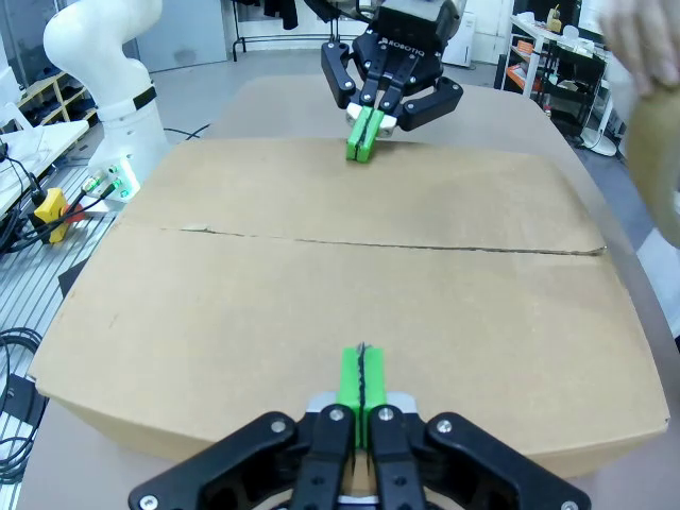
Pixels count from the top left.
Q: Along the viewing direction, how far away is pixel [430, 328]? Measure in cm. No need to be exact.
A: approx. 18 cm
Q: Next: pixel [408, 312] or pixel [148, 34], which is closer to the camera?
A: pixel [408, 312]
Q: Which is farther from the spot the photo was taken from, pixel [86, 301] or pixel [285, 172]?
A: pixel [285, 172]
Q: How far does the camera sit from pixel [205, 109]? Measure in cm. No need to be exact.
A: approx. 254 cm
